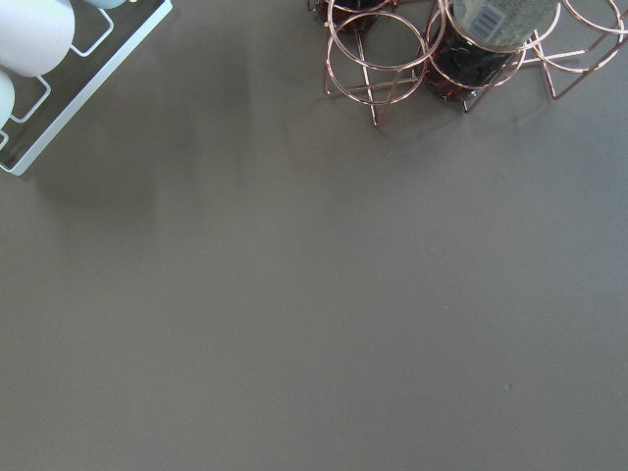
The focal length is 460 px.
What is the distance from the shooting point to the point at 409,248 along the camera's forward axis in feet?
1.41

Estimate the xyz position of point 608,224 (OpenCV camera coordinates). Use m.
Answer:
(0.280, -0.013, 0.433)

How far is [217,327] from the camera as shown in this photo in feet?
1.37

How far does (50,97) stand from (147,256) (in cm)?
18.7

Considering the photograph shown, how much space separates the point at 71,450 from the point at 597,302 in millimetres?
495

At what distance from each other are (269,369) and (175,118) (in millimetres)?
258

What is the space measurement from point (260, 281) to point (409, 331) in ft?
0.47

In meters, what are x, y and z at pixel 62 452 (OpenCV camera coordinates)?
(-0.223, 0.190, 0.401)

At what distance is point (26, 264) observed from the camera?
0.43 metres

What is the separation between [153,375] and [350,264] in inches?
8.08

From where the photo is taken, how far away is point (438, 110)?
45.0 centimetres

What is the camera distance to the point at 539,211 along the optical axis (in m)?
0.43

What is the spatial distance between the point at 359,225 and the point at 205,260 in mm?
149

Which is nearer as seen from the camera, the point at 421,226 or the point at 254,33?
the point at 421,226

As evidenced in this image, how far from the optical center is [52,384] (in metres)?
0.41

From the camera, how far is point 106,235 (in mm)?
431

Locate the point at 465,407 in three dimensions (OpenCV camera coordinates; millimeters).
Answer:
(135, 152, 408)

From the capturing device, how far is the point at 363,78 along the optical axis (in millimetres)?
454

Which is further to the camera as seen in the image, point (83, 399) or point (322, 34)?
point (322, 34)

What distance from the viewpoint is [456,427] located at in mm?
406
